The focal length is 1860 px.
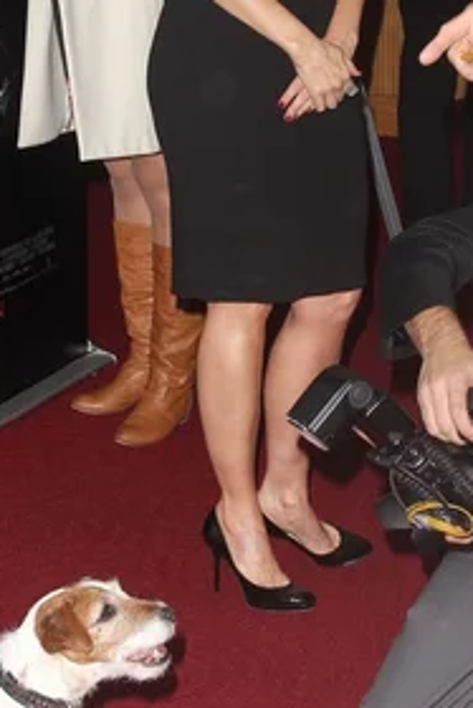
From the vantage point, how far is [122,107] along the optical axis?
142 inches

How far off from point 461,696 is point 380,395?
1.70 ft

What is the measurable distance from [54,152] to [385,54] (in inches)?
86.3

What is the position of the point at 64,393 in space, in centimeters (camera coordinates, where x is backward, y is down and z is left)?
(-417, 9, 38)

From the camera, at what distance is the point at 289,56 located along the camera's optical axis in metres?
2.96

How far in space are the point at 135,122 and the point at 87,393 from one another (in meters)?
0.78

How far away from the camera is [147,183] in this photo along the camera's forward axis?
12.4 feet

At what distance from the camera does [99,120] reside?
362 cm

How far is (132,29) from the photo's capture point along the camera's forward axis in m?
3.55

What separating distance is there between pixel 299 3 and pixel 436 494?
101cm

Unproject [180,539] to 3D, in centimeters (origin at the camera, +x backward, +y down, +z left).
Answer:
(-352, 35, 10)

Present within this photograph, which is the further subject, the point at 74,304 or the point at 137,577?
the point at 74,304

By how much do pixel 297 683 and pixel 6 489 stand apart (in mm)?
899

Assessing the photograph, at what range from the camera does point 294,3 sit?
300 centimetres

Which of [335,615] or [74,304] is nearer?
[335,615]

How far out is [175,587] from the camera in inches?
132

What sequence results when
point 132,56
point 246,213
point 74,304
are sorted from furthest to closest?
point 74,304
point 132,56
point 246,213

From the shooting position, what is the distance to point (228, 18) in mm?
2959

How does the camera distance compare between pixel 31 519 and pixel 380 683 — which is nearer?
pixel 380 683

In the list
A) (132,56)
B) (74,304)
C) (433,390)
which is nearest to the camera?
(433,390)

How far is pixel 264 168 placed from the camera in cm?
302

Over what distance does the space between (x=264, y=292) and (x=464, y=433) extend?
2.65 ft

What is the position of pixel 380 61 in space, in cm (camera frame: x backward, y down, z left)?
(-598, -94, -47)
